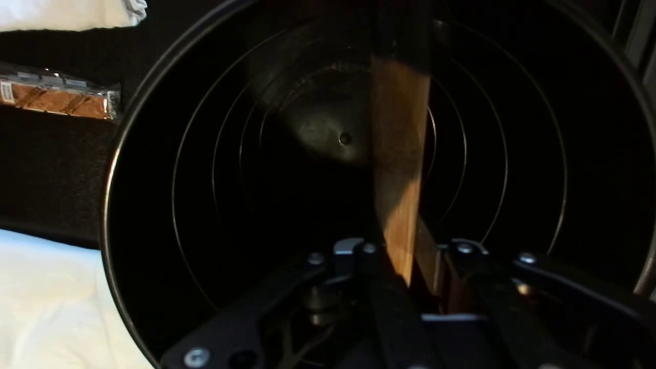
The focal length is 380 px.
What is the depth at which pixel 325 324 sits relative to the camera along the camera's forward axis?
0.122 m

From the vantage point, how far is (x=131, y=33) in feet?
1.260

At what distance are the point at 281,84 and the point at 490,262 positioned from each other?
0.333m

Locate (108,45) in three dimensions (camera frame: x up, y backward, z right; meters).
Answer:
(0.146, -0.387, -0.228)

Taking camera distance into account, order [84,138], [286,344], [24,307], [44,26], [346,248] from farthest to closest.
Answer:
1. [24,307]
2. [84,138]
3. [44,26]
4. [346,248]
5. [286,344]

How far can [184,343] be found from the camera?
0.283 feet

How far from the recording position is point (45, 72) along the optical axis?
15.36 inches

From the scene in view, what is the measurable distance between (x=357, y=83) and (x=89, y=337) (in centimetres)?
47.4

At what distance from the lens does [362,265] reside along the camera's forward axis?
119 mm

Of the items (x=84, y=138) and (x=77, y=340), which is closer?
(x=84, y=138)

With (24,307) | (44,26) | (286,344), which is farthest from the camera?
(24,307)

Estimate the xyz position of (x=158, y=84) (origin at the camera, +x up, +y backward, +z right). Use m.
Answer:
(0.039, -0.145, -0.066)

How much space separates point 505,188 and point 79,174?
454mm

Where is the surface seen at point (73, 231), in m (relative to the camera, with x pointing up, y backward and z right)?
(-0.055, -0.467, -0.319)

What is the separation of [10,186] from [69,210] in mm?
67

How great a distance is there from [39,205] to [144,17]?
0.261 m

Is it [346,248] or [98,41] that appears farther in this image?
[98,41]

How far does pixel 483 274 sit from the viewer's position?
0.345ft

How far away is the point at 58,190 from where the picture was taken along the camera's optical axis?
0.445 meters

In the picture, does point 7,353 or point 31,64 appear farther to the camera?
point 7,353

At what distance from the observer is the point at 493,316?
0.088m

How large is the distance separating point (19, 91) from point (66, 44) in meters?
0.068

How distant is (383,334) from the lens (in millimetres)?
80
